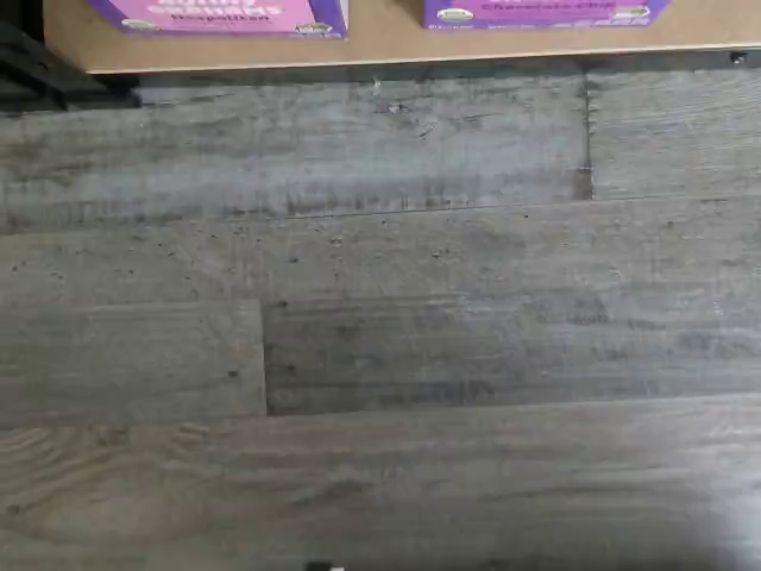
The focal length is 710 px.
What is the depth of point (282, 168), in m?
0.520
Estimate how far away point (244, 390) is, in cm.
52.1
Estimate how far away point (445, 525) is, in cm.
51.6
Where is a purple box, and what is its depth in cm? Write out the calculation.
Position in the image: (304, 18)
Endpoints: (108, 19), (347, 19)
Apparent size = 347 - 108 = 239 px
Real size ≈ 13.9 cm
Depth = focal length * real size / apparent size = 710 * 13.9 / 239 = 41.3 cm
